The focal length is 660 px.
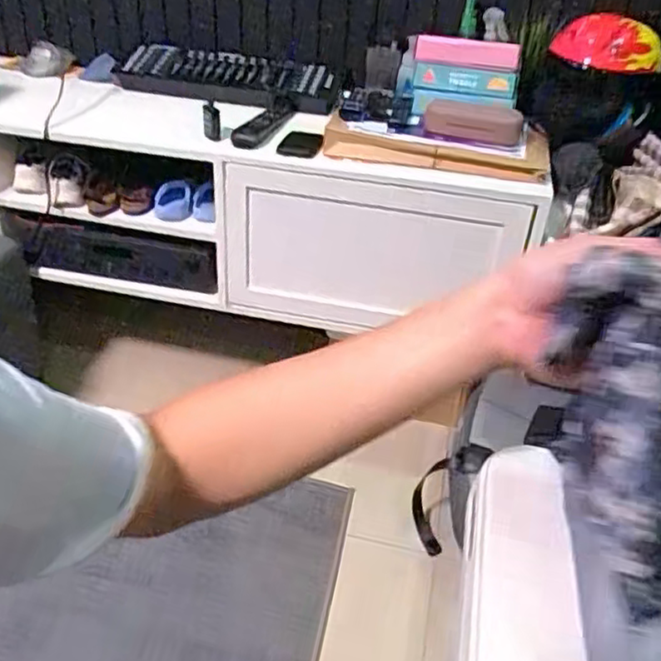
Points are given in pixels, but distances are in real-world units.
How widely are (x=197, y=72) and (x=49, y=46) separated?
14.22 inches

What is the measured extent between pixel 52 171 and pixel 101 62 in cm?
30.3

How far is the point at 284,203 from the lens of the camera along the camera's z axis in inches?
46.92

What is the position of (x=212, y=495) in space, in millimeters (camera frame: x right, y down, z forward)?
(-77, 108, 436)

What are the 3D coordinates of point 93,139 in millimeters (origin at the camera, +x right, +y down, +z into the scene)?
(-437, -352, 1203)

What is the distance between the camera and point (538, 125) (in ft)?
3.754

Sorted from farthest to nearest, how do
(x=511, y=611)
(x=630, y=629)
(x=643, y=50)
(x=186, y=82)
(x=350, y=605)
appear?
(x=186, y=82) > (x=350, y=605) > (x=643, y=50) > (x=511, y=611) > (x=630, y=629)

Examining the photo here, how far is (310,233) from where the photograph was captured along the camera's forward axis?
121.4 cm

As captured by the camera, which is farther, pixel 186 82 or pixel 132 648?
pixel 186 82

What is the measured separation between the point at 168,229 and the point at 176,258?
0.214 feet

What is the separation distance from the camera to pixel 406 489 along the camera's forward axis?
138.3 cm

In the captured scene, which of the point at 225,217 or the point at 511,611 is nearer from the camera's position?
the point at 511,611

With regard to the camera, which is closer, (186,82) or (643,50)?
(643,50)

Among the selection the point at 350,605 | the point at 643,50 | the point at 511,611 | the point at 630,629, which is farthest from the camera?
the point at 350,605

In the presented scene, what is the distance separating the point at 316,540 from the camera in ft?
4.247

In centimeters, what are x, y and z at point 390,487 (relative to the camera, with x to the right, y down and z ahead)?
(12.4, 32.8, 139.9)

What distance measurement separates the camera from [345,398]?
43.4 centimetres

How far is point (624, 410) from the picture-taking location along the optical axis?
31.3 centimetres

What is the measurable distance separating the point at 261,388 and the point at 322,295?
0.838m

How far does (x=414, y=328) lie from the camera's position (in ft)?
1.408

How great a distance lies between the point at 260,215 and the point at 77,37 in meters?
0.708

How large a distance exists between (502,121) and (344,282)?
15.77 inches

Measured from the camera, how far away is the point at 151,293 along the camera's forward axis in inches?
54.59
